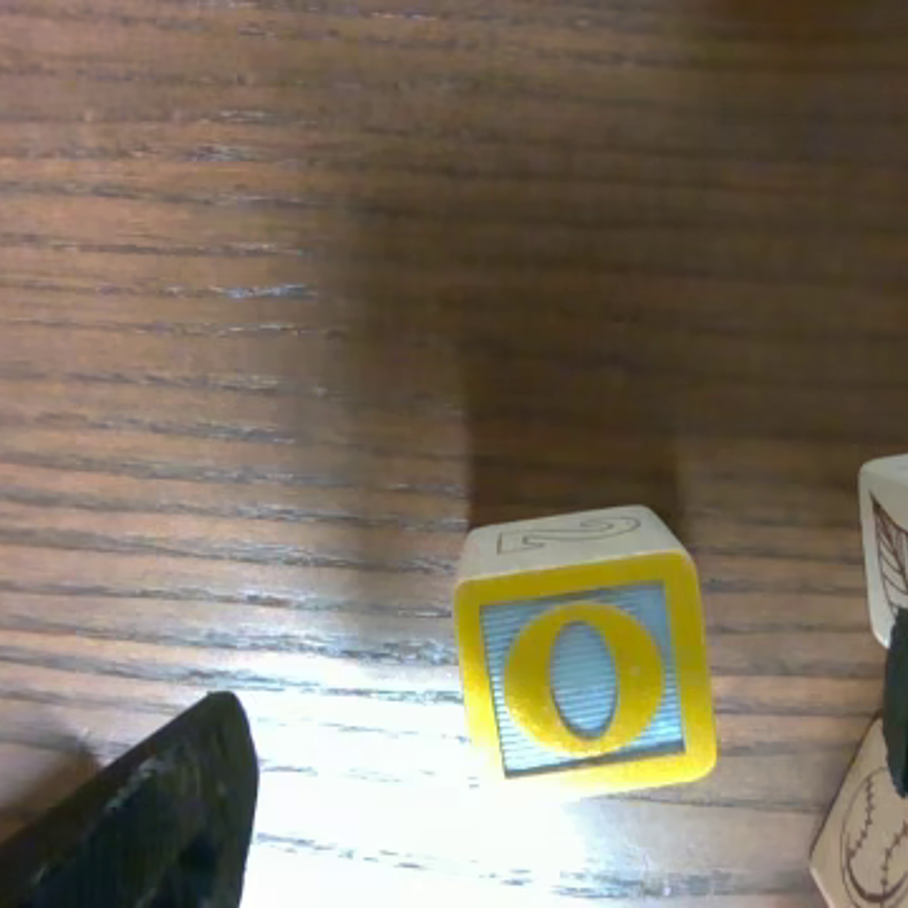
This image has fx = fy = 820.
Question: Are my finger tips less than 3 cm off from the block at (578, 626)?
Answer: yep

